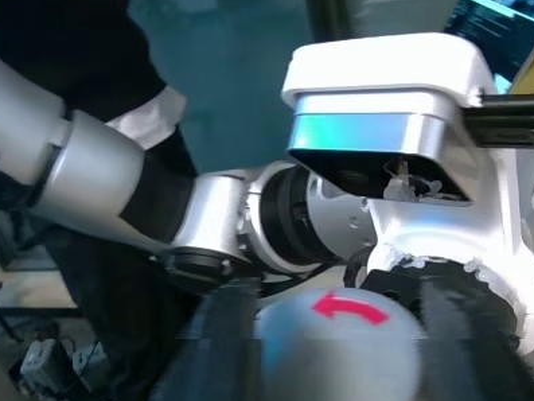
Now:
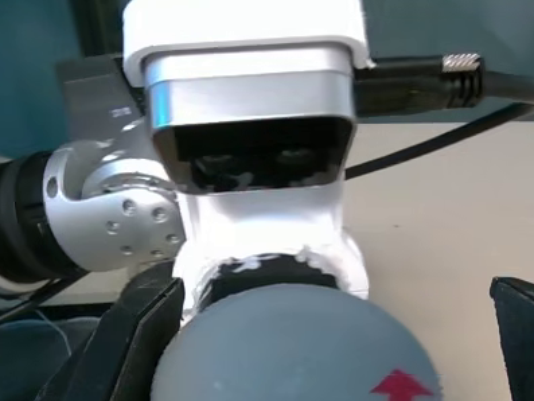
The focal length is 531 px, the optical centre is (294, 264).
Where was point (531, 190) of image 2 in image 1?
out of view
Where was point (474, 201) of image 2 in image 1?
out of view
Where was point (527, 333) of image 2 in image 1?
on the gripper
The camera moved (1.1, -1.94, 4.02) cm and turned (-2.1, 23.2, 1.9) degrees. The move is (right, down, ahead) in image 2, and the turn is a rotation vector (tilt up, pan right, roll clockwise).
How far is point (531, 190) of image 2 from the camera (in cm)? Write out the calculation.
Same point in image 1: out of view, so can't triangulate
Depth by eye ~ 55.9 cm
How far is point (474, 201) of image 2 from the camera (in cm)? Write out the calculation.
Same point in image 1: out of view, so can't triangulate
Depth by eye ~ 54.0 cm
